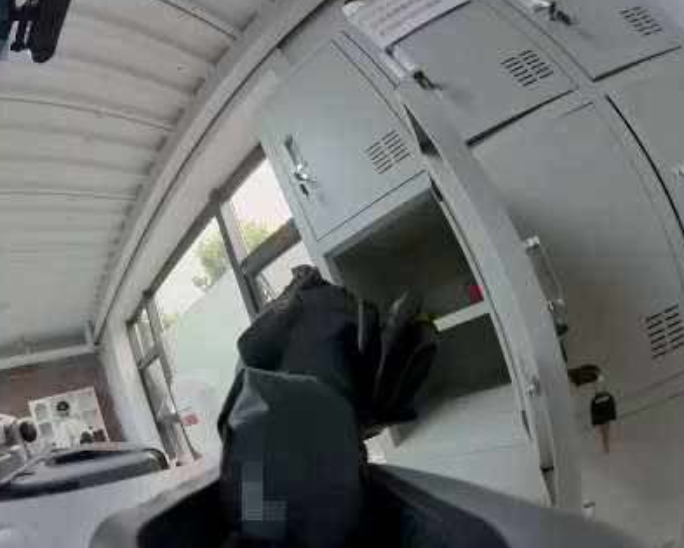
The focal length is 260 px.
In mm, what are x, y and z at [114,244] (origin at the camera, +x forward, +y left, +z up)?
(2114, 2264, 421)

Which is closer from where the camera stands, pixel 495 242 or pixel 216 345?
pixel 495 242

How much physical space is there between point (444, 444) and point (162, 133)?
225.3cm

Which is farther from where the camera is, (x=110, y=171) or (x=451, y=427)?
(x=110, y=171)

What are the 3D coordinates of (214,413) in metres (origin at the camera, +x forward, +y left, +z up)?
(1.155, 0.666, -0.728)

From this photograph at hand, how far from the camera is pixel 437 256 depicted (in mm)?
837

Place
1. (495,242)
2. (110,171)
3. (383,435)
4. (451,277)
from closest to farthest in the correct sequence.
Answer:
(495,242) → (383,435) → (451,277) → (110,171)

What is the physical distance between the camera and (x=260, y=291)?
1.706 m

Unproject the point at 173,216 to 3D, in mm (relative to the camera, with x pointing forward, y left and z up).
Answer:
(1907, 1342, 527)

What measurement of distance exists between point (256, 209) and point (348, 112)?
1413 mm

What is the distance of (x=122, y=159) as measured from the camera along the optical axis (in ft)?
4.930

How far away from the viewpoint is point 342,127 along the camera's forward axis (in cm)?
54.5

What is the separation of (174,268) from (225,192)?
103.8 cm

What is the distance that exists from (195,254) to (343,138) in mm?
2052

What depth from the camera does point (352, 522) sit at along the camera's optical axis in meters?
0.068

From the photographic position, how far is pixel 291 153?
612 mm

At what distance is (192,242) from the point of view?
84.04 inches

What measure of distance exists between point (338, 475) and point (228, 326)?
79.65 inches

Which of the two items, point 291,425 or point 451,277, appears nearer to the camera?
point 291,425

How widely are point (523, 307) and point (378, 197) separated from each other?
1.200 feet

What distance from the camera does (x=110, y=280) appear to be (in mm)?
2289

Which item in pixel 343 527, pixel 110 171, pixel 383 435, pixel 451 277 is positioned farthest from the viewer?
pixel 110 171

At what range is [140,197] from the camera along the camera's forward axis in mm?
1821
